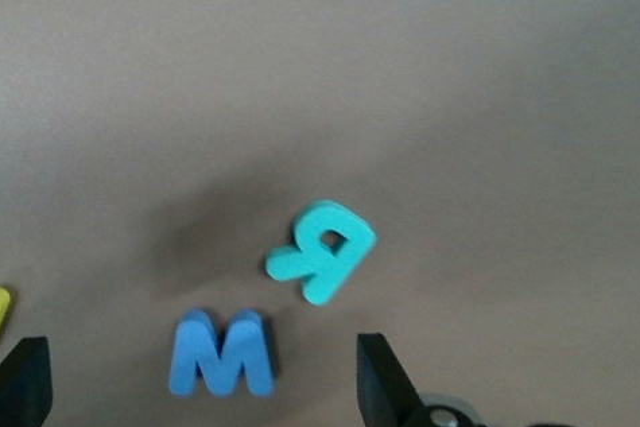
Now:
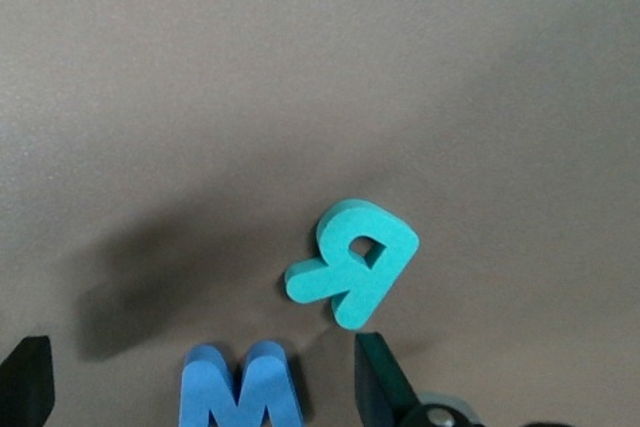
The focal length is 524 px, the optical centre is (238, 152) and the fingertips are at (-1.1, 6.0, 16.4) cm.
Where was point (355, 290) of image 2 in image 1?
[320, 273]
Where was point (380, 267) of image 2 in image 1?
[343, 256]
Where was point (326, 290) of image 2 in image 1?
[298, 271]
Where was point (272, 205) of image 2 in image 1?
[260, 199]
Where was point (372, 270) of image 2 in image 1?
[336, 257]
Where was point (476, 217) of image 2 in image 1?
[423, 222]
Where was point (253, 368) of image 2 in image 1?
[235, 330]
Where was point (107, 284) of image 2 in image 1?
[120, 254]
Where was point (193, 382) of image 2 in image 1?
[184, 339]
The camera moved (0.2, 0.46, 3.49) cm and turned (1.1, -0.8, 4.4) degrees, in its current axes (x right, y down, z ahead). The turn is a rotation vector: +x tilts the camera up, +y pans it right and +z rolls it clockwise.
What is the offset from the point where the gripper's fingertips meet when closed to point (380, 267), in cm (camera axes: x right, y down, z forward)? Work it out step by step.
Match in image 1: (343, 256)
Lens distortion: small
Corrected for the turn = (343, 256) rotated by (-1.1, 0.8, -4.4) degrees = (359, 258)
Parallax in x = 359 − 380 = -21 px
Pixels from centre = 359 − 238 = 121 px
Depth = (focal length × move right − pixels from centre × move ahead) ÷ parallax = (524 × 0.2 − 121 × 3.49) ÷ (-21) = (104.8 − 422.29) ÷ (-21) = -317.49 ÷ (-21) = 15.1 cm
Right of the camera = (x − centre x) × depth ÷ focal length = (380 − 238) × 15.1 ÷ 524 = 4.1 cm
Down from the camera = (y − centre y) × depth ÷ focal length = (267 − 152) × 15.1 ÷ 524 = 3.3 cm
Offset = (right, down, depth) − fingertips = (4.1, 3.3, 15.1) − (-1.1, 6.0, 16.4) = (5.2, -2.7, -1.3) cm
If I closed now, would that point be between the fingertips? no
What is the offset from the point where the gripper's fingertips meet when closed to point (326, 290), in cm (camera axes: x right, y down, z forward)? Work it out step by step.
Match in image 1: (298, 271)
Lens distortion: small
Corrected for the turn = (298, 271) rotated by (-1.1, 0.8, -4.4) degrees = (315, 277)
Parallax in y = 277 − 290 = -13 px
Pixels from centre = 277 − 152 = 125 px
Depth = (focal length × move down − pixels from centre × move ahead) ÷ parallax = (524 × 0.46 − 125 × 3.49) ÷ (-13) = (241.04 − 436.25) ÷ (-13) = -195.21 ÷ (-13) = 15.0 cm
Right of the camera = (x − centre x) × depth ÷ focal length = (326 − 238) × 15.0 ÷ 524 = 2.5 cm
Down from the camera = (y − centre y) × depth ÷ focal length = (290 − 152) × 15.0 ÷ 524 = 4.0 cm
Offset = (right, down, depth) − fingertips = (2.5, 4.0, 15.0) − (-1.1, 6.0, 16.4) = (3.6, -2.0, -1.4) cm
If I closed now, would that point be between the fingertips? no
